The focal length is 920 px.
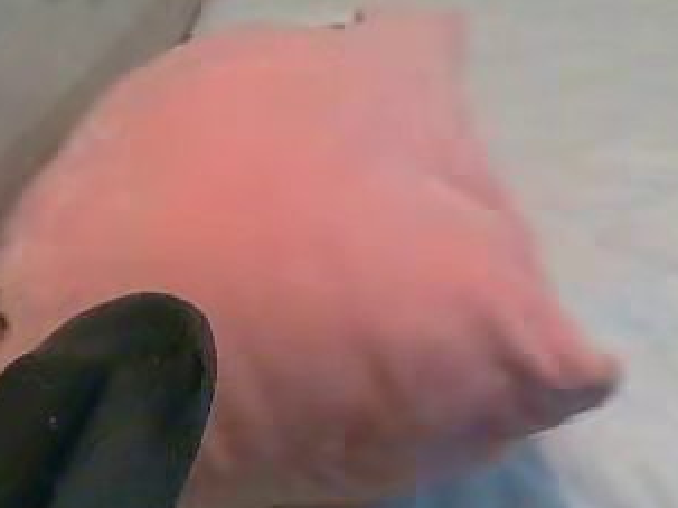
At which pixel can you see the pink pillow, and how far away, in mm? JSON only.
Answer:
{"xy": [307, 271], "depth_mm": 324}

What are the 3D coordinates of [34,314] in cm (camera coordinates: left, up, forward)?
(10.9, -2.2, 34.3)

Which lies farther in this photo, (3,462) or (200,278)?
(200,278)

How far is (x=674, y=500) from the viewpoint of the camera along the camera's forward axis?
374mm

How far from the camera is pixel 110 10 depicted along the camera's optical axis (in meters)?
0.816

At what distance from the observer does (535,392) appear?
11.76 inches

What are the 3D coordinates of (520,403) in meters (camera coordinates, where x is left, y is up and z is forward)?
(-0.060, -0.050, 0.301)

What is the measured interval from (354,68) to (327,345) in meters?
0.215

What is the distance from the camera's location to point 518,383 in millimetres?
299

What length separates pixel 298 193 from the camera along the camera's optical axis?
35.8 cm

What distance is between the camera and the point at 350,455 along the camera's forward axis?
0.313 m

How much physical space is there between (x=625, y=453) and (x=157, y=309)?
34.2cm

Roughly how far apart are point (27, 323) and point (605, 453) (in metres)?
0.244

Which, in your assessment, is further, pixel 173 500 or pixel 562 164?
pixel 562 164

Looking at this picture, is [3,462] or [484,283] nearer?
[3,462]

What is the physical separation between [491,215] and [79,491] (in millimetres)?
319

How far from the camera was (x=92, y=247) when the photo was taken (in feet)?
1.171

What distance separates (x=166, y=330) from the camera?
0.096 meters
